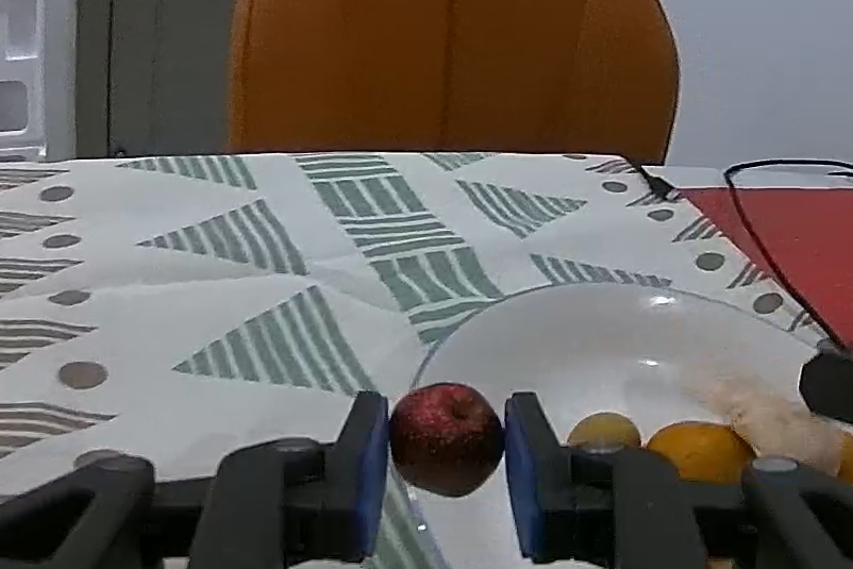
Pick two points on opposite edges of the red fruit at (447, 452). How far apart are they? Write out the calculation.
Physical size ≈ 2.0 cm
Opposite edges: (447, 383), (447, 495)
Size in the image = 495 - 383 = 112 px
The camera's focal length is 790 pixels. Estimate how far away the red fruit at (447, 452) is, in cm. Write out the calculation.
Depth = focal length * physical size / size in the image = 790 * 2.0 / 112 = 14.1 cm
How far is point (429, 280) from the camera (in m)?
0.369
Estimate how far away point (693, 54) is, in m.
1.192
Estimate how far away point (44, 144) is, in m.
1.510
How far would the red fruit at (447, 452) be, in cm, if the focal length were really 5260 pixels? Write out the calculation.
Depth = focal length * physical size / size in the image = 5260 * 2.0 / 112 = 93.9 cm
